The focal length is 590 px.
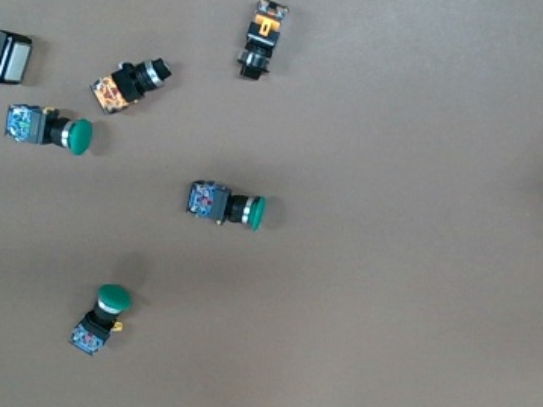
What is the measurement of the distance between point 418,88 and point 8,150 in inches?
17.35

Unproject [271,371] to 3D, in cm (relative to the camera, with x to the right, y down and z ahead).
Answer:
(0.0, 19.8, 68.3)

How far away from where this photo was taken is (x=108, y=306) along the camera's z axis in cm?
64.4

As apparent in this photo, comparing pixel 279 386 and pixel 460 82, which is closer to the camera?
pixel 460 82

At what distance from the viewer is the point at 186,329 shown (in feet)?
2.225

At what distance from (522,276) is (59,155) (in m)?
0.526

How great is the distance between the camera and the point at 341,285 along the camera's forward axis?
65.5cm

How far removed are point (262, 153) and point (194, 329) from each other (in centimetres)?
21.9

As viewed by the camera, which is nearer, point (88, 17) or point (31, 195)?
point (88, 17)

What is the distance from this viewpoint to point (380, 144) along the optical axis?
2.032ft

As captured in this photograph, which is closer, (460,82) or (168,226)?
(460,82)

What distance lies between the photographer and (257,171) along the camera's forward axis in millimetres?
634

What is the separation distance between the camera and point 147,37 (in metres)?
0.611

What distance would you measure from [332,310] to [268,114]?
0.232 m

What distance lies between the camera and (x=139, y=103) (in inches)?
24.66

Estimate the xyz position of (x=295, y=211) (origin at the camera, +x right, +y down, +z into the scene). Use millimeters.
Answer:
(27, 9, 641)

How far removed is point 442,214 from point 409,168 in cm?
6.3

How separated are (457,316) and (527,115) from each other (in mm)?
235

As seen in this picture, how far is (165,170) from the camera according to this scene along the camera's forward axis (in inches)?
25.19

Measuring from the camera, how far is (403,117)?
61.2 cm

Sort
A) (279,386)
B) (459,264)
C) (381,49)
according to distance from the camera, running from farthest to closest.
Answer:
(279,386) → (459,264) → (381,49)

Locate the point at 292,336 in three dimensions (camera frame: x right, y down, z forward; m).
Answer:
(0.025, 0.154, 0.672)

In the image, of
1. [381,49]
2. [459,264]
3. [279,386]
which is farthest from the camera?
[279,386]
